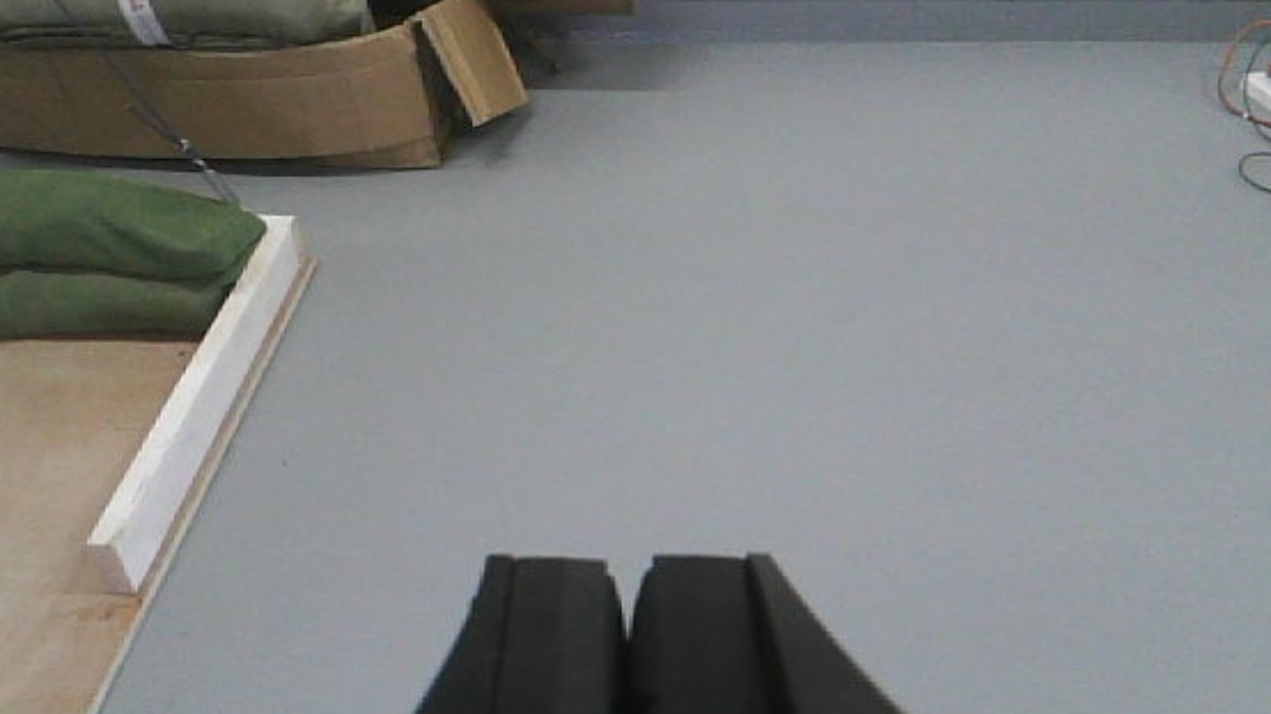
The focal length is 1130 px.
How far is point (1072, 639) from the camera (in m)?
1.209
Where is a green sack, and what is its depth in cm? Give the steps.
Position in the image: (3, 219)
Edge pixels: (78, 267), (82, 173)
Size in the image = √((82 − 78)² + (267 − 173)²) = 94 px
Actual size ≈ 13.3 cm
Distance = focal length × actual size ÷ size in the image = 1130 × 13.3 ÷ 94 = 159.9 cm
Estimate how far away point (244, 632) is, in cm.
123.3
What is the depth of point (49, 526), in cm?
134.5
